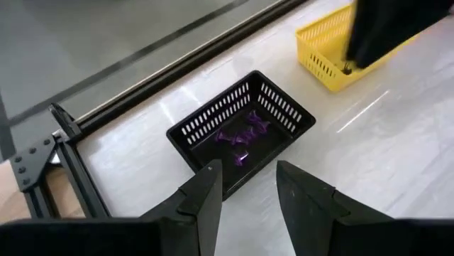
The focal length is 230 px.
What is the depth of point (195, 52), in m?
0.406
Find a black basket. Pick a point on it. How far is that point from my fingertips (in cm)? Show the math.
Where the fingertips would meet: pixel (250, 170), depth ~ 11.0 cm
Black basket: pixel (254, 94), depth ~ 34.8 cm
Forward = object depth - fingertip depth = 34.8 - 11.0 = 23.8 cm
Right of the fingertips ~ 2.8 cm
Down from the fingertips ~ -7.3 cm
Straight-line distance = sqrt(forward**2 + right**2 + down**2) = sqrt(23.8**2 + 2.8**2 + (-7.3)**2) = 25.1 cm
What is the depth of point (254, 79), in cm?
32.8
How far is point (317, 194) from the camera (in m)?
0.072
